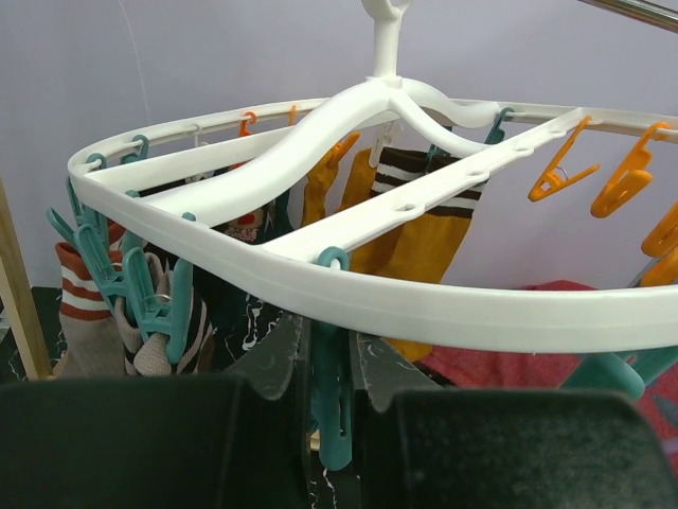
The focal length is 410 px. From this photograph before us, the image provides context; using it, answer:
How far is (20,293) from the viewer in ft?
1.313

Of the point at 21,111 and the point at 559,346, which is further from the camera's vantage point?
the point at 21,111

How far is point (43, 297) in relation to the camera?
2.059ft

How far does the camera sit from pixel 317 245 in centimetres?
14.1

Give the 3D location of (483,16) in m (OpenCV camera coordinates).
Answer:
(0.175, -0.296, 0.500)

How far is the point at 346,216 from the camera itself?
154 mm

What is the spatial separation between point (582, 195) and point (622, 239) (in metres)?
0.173

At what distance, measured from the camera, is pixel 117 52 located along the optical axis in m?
0.458

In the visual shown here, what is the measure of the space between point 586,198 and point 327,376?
75.0 centimetres

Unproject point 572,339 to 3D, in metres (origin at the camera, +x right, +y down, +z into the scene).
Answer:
(0.060, 0.021, 0.105)

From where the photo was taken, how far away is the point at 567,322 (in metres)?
0.105

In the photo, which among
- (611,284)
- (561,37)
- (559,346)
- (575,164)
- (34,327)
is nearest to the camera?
(559,346)

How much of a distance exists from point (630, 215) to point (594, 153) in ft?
0.626

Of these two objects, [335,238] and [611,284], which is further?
[611,284]

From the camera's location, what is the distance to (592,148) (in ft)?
2.127

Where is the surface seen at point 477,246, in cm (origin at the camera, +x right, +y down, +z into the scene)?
(24.6, -2.1, 74.5)

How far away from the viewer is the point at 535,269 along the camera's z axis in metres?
0.812

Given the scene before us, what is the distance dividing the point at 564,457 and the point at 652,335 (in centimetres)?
9.7

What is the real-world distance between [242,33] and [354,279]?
0.456 m

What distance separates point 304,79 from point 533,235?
498mm

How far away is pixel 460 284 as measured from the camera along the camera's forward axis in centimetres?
80.3

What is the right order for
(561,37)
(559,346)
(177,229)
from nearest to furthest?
(559,346) → (177,229) → (561,37)
